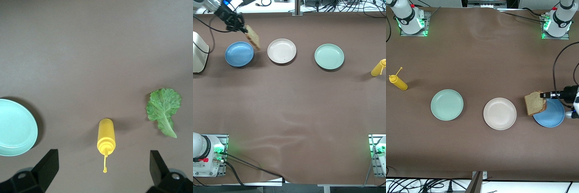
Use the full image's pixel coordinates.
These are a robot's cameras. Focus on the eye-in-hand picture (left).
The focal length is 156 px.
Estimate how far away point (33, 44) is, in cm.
45.3
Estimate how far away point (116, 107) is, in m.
0.52
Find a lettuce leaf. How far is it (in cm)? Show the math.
Location: (163, 109)
Edges: (160, 129), (165, 88)
Apparent size = sqrt((165 - 160)^2 + (129 - 88)^2) = 41 px
True size ≈ 13.9 cm
Distance = focal length * true size / apparent size = 156 * 13.9 / 41 = 52.9 cm
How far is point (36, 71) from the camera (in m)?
0.47
